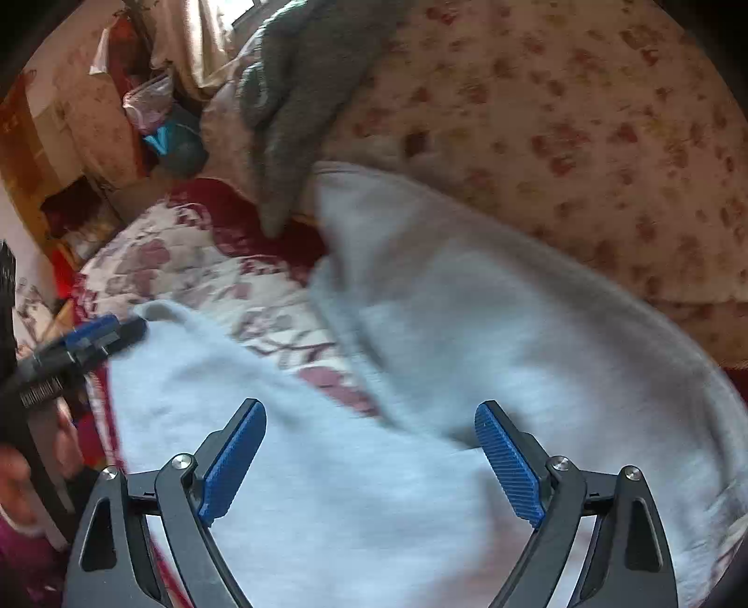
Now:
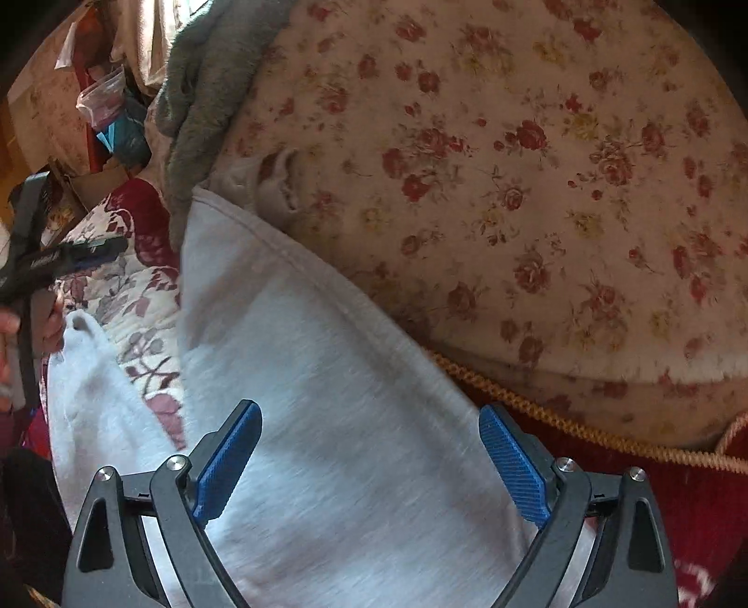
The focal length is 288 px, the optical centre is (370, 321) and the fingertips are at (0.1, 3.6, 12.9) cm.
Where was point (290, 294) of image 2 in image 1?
[474, 248]
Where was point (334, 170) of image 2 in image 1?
[484, 150]
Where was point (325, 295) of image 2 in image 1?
[508, 248]
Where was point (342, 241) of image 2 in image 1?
[504, 208]
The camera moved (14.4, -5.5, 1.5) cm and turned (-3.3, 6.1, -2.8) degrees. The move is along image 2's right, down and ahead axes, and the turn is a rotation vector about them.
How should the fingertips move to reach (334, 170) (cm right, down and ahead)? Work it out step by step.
Same point in image 1: (484, 150)
Lens distortion: too large to triangulate
Estimated depth ≈ 24.6 cm
Right of the camera ≈ -3.4 cm
Down from the camera ≈ -14.4 cm
From the fingertips = (right, down, depth) - fingertips = (-3.4, -14.4, 24.6) - (0.1, 3.6, 12.9) = (-3.5, -18.0, 11.7) cm
Is that point where the fingertips would close? no
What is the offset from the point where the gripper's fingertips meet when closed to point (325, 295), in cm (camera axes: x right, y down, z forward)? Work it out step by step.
Same point in image 1: (508, 248)
Lens distortion: too large to triangulate
Estimated depth ≈ 23.6 cm
Right of the camera = (x - centre x) · depth / focal length = (325 - 370) · 23.6 / 288 = -3.7 cm
Down from the camera = (y - centre y) · depth / focal length = (295 - 321) · 23.6 / 288 = -2.1 cm
From the fingertips = (right, down, depth) - fingertips = (-3.7, -2.1, 23.6) - (0.1, 3.6, 12.9) = (-3.8, -5.7, 10.7) cm
Is that point where the fingertips would close? no
